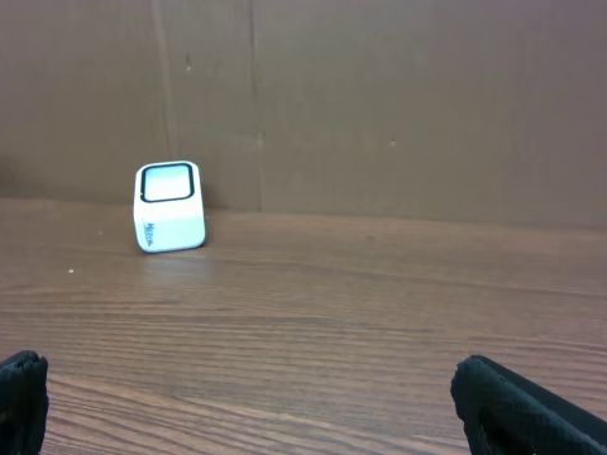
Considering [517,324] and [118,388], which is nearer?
[118,388]

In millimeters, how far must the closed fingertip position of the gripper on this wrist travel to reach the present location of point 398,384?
272

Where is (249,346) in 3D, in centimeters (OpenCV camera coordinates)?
(-5.0, 10.9, 37.2)

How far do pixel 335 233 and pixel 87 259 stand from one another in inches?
13.29

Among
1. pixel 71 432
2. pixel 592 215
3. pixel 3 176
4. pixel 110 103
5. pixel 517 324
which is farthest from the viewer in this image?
pixel 3 176

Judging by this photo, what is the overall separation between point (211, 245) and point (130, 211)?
0.203 m

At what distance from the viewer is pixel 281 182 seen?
0.637m

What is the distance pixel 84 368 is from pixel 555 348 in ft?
1.353

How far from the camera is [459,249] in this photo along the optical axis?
21.28 inches

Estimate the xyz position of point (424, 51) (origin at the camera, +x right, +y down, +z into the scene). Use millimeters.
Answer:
(150, -222, 530)

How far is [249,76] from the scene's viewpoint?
0.576 metres

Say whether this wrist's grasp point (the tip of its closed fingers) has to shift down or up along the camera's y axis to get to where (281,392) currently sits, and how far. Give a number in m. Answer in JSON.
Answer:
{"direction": "down", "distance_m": 0.097}

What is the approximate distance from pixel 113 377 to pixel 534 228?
561 millimetres

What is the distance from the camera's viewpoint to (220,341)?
0.376 m

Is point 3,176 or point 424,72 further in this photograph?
point 3,176

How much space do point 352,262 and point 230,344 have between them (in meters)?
0.198

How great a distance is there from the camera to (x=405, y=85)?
21.65 inches

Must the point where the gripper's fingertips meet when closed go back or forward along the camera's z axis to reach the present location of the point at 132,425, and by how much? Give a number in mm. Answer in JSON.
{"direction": "forward", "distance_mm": 198}

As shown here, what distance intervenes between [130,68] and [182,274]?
0.343m

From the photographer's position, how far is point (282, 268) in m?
0.496

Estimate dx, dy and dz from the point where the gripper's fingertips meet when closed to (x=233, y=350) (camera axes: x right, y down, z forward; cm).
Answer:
(-5.4, 7.7, 27.2)

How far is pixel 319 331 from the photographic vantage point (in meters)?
0.392

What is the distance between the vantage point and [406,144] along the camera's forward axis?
1.912 ft

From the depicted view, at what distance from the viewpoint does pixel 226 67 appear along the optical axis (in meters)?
0.575

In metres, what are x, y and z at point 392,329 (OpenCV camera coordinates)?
(0.083, 0.096, 0.398)

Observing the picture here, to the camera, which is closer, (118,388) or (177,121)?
(118,388)

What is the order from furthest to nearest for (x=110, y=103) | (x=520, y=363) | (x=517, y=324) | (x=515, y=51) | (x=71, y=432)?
(x=110, y=103), (x=515, y=51), (x=517, y=324), (x=520, y=363), (x=71, y=432)
